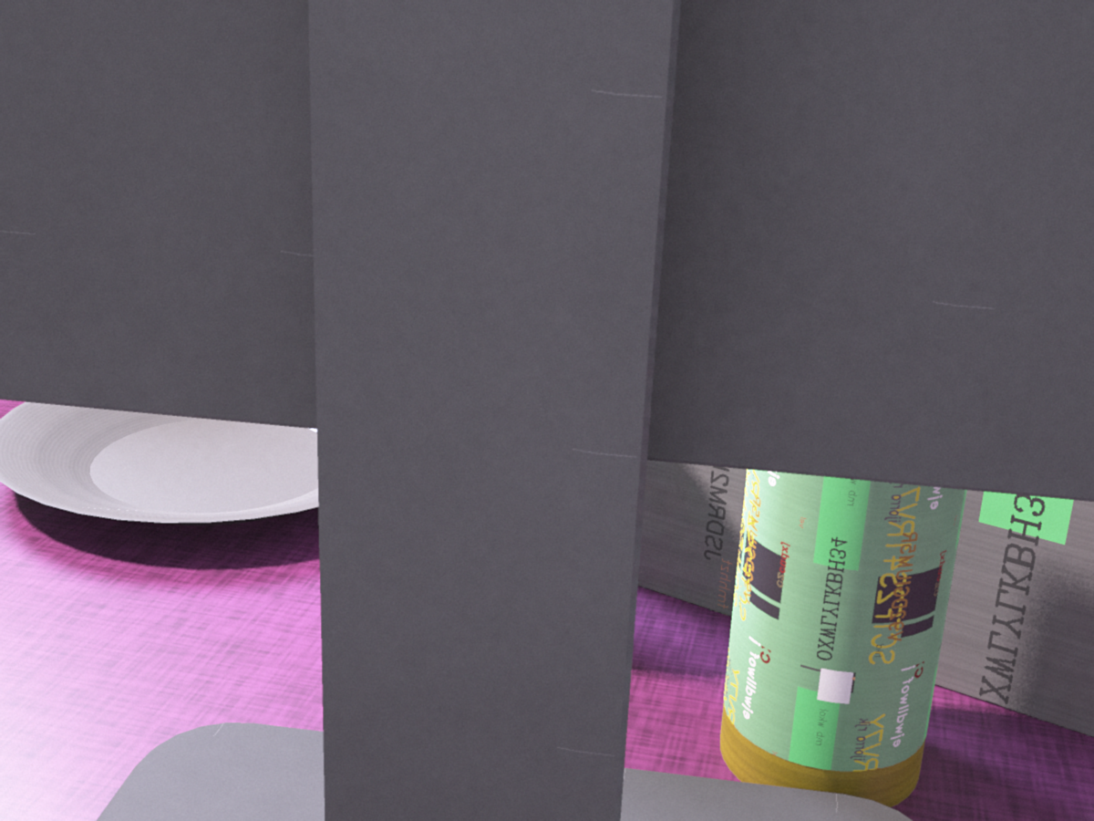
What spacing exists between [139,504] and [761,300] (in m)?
0.366

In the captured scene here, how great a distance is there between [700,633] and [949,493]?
0.142 metres

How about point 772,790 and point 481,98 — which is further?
point 772,790

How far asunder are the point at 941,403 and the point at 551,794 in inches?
3.93

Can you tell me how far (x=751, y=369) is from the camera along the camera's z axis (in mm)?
241

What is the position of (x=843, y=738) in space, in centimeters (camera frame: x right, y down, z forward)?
(8.1, 9.0, 36.8)

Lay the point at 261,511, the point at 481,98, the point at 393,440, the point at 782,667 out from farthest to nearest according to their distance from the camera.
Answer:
the point at 261,511
the point at 782,667
the point at 393,440
the point at 481,98

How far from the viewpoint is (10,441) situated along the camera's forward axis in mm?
560

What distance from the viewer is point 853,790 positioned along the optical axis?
37.4cm

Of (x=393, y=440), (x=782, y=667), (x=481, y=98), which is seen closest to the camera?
(x=481, y=98)

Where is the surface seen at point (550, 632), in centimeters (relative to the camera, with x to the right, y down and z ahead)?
(0.1, 3.9, 23.5)

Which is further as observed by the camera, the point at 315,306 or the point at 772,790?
the point at 772,790

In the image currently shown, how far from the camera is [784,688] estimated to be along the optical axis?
36.9 centimetres

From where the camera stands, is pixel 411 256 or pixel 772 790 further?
pixel 772 790

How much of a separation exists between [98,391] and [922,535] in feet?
0.680

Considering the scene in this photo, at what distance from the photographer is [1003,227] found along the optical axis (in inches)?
8.91

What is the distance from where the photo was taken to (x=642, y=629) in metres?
0.469

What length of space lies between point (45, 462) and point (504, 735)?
14.63 inches

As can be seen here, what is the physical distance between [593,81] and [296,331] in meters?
0.081

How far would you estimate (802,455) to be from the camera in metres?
0.245

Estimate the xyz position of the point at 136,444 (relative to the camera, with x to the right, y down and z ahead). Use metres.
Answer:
(-0.182, 0.015, 0.595)

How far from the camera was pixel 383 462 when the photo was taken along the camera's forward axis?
0.228 m

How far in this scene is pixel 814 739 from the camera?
1.212 ft
